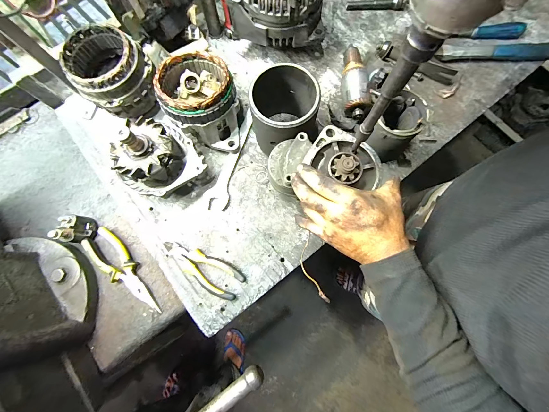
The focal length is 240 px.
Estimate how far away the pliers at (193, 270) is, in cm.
43.7
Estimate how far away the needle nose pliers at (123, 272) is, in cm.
46.2
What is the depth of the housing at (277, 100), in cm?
43.4
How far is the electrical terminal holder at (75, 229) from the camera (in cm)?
46.8
